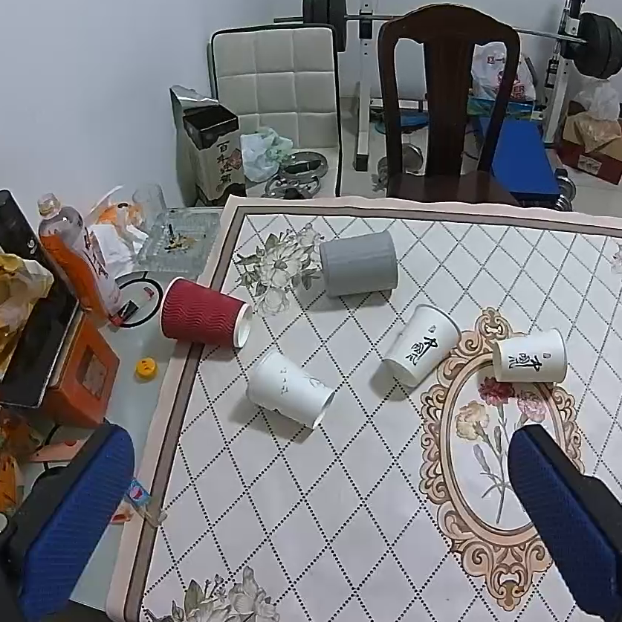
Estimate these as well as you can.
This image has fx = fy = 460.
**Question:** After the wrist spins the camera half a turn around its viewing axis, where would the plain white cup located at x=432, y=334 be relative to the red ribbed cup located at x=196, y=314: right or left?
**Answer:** left

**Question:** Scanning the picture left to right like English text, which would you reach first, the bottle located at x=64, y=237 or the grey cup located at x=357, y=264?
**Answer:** the bottle

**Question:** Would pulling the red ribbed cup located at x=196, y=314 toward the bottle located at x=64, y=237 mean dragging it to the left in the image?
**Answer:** yes

